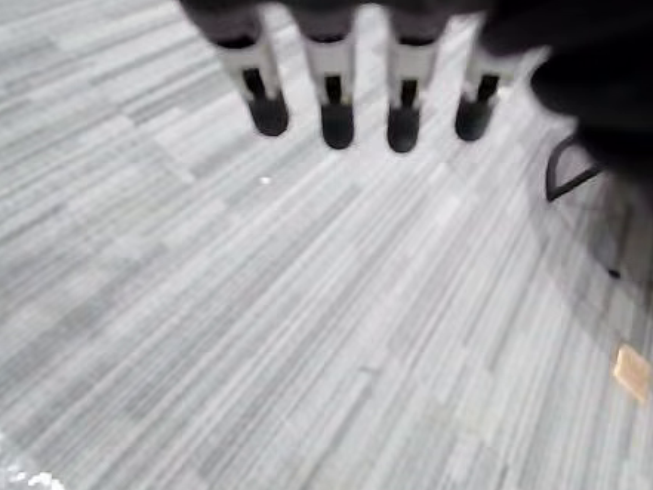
- depth at the point at (222, 357): 48 centimeters
- depth excess of the point at (581, 264) over the point at (190, 366): 33 centimeters
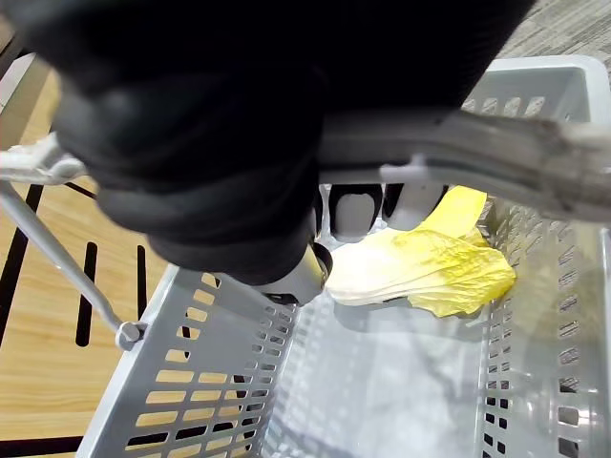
- depth at the point at (440, 369): 27 centimeters
- depth excess of the point at (440, 317) over the point at (504, 190): 21 centimeters
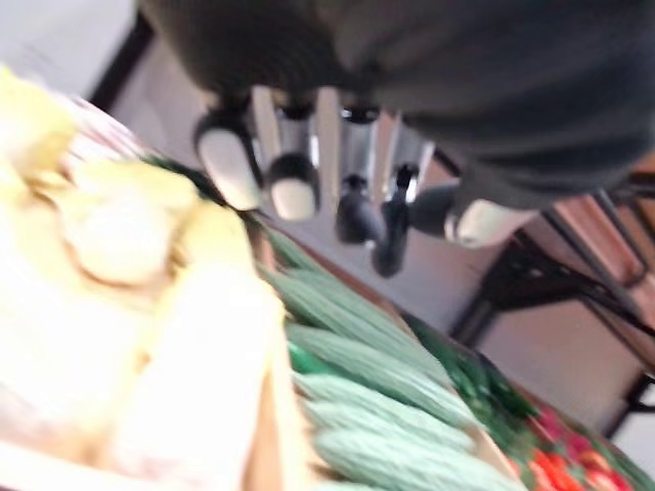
- depth at the point at (503, 99): 5 centimeters
- depth excess of the point at (163, 435) over the point at (265, 139): 4 centimeters
